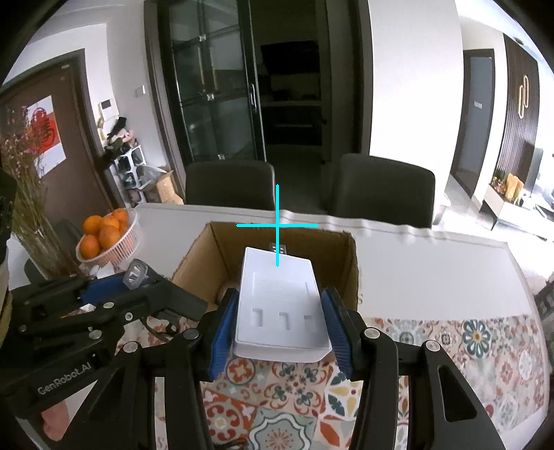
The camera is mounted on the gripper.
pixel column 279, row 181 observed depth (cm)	230
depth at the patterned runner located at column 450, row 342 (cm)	27
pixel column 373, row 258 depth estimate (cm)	46
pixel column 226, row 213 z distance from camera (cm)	64
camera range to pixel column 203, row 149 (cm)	159
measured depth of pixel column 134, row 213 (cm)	57
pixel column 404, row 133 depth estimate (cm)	103
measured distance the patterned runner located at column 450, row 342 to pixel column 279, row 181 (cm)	221
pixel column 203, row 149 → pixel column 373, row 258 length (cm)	163
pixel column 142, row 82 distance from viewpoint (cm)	111
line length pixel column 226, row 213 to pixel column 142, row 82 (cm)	161
